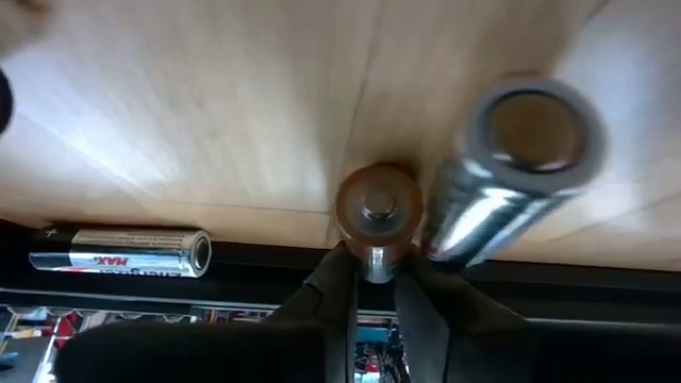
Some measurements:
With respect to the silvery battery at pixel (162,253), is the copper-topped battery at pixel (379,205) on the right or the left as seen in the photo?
Right.
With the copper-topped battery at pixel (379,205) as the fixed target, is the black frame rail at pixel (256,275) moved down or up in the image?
Up.
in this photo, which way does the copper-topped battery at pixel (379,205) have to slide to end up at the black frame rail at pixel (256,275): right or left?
Left.
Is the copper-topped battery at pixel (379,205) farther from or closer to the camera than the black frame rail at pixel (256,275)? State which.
Closer.
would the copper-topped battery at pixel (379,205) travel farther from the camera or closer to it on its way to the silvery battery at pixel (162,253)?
Farther.
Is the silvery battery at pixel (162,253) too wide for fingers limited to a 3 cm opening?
Nope.
